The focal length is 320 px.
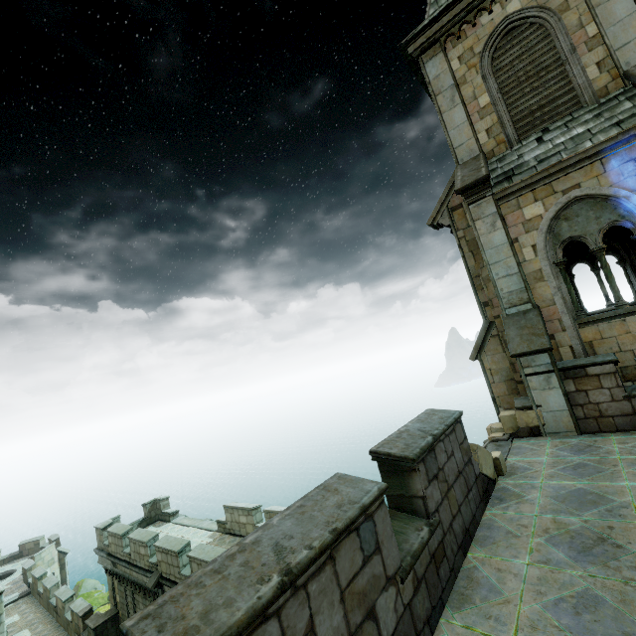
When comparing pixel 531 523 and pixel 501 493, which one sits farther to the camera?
pixel 501 493

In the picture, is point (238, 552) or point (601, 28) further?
point (601, 28)

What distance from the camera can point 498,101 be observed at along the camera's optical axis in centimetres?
970

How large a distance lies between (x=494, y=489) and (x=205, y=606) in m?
5.95

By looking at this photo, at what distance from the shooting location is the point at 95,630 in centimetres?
1677

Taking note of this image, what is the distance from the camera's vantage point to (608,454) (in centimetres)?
636

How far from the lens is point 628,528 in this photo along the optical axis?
422 cm

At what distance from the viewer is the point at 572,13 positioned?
8.60m

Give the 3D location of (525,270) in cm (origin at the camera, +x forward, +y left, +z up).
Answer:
(873, -569, 130)

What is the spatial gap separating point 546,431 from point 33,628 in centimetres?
3322

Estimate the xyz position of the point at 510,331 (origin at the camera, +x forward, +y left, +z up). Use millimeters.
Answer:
(8633, -5220, -364)

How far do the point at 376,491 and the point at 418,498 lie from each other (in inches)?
48.4

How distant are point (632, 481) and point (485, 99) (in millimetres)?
10616

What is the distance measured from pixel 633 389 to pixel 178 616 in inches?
381

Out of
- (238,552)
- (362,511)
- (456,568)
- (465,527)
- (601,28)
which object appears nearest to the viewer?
(238,552)

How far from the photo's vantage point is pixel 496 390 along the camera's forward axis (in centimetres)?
996

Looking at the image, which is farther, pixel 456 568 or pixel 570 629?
pixel 456 568

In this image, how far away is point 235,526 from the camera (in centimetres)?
1619

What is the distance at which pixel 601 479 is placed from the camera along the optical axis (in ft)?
18.1

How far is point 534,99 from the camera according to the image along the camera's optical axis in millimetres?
9211

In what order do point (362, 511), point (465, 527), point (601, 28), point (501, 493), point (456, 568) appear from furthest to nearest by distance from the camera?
point (601, 28) → point (501, 493) → point (465, 527) → point (456, 568) → point (362, 511)

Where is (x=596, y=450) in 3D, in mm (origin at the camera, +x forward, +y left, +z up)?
(6656, -5835, -2777)

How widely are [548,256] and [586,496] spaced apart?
581 centimetres
